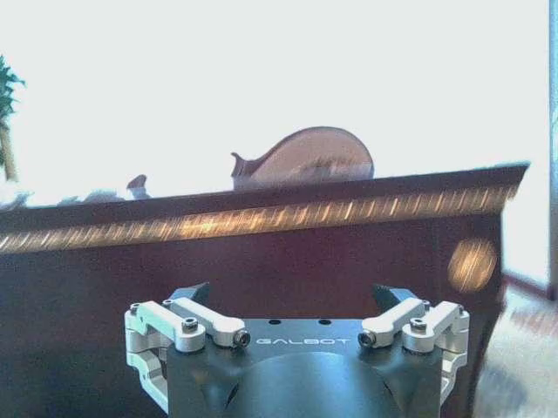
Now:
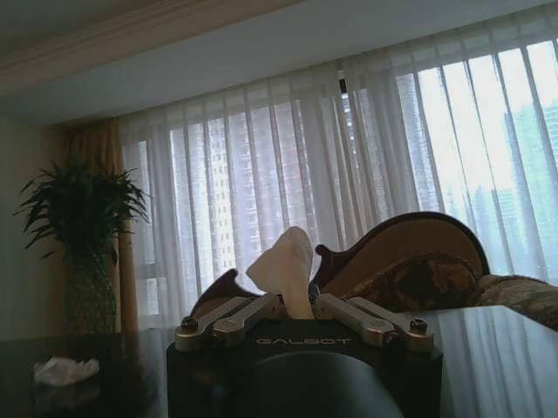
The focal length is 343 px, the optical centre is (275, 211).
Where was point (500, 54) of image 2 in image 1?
out of view
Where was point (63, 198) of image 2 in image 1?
out of view
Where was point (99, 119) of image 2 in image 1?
out of view
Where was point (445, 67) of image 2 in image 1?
out of view
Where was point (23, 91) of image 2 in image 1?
out of view
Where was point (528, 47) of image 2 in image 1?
out of view
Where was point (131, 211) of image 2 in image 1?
[14, 107]
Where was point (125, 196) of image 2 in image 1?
[6, 86]
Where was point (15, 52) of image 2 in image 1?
out of view
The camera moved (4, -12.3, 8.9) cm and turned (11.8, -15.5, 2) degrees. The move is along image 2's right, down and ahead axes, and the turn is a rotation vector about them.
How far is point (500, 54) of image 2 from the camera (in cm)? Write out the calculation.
Match in image 1: out of view, so can't triangulate
Estimated depth ≈ 233.0 cm
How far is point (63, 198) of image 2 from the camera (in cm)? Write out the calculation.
Match in image 1: out of view, so can't triangulate
Estimated depth ≈ 208.7 cm
